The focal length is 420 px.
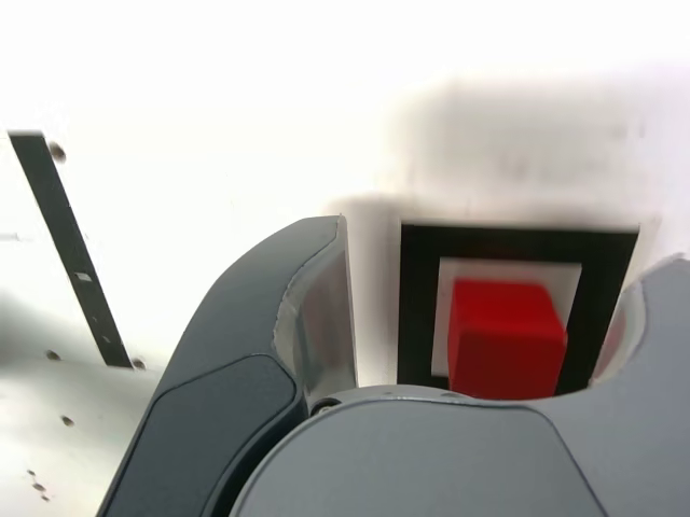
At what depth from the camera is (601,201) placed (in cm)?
16.9

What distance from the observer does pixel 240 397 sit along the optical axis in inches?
2.67

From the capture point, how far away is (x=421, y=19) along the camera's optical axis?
0.150m

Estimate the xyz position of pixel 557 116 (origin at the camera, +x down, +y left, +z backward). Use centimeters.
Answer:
(-5.3, -8.1, -15.7)

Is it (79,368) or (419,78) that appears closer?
(419,78)

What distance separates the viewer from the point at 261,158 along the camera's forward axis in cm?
18.6

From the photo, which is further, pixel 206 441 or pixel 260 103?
pixel 260 103

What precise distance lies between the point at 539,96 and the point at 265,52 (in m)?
0.106

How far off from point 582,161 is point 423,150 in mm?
62

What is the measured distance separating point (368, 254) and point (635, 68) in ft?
0.404

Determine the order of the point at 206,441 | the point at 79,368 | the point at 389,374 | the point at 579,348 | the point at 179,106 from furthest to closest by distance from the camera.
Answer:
the point at 79,368
the point at 389,374
the point at 579,348
the point at 179,106
the point at 206,441

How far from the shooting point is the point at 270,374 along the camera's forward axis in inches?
2.80

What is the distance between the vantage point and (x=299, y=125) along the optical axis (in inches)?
6.93

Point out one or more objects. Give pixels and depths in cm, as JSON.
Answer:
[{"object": "narrow black strip", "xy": [68, 247], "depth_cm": 23.1}, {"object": "red cube", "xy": [504, 337], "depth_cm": 16.2}]

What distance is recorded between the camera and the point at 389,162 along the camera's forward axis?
176 millimetres

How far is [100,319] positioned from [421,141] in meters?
0.214

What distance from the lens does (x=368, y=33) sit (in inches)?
6.11

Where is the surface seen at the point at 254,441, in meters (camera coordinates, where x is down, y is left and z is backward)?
(0.027, 0.013, -0.062)
